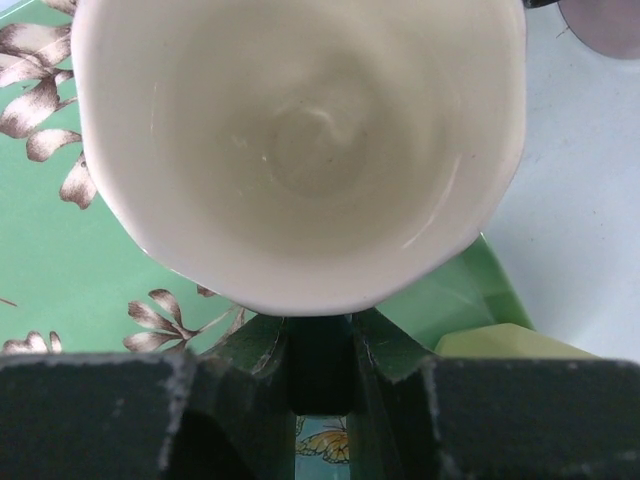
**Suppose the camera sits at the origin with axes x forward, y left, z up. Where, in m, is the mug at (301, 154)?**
0.131, 0.008, 0.029

